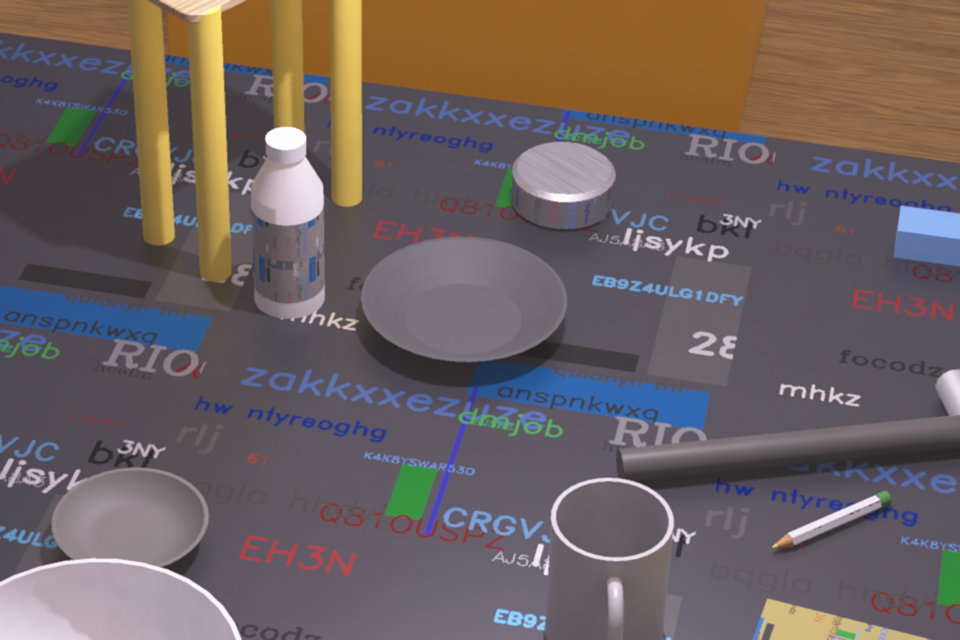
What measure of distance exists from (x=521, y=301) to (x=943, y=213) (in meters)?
0.360

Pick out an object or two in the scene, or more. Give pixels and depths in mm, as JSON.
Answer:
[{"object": "bowl", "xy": [131, 517], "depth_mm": 1789}, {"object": "pencil", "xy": [835, 520], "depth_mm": 1798}]

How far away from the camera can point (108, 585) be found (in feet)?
5.435

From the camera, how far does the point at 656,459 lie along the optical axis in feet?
5.983

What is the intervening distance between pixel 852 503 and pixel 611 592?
0.913 ft

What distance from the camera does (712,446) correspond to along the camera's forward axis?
1.833 meters

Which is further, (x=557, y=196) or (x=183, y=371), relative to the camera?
(x=557, y=196)

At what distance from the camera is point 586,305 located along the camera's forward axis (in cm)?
200.3

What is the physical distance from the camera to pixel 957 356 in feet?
6.444

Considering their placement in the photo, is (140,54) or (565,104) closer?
(140,54)

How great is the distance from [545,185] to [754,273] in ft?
0.604

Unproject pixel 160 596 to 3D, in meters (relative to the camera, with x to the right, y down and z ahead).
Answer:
(-0.207, 0.180, 1.651)

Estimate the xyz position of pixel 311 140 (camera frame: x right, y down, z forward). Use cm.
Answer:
(-14.4, -15.4, 217.6)

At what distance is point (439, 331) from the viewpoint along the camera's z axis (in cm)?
196.5

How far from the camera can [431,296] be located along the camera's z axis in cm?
200.0

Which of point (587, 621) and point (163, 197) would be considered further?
point (163, 197)

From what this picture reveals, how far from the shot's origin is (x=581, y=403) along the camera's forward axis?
1907 mm

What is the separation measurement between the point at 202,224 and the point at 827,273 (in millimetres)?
501
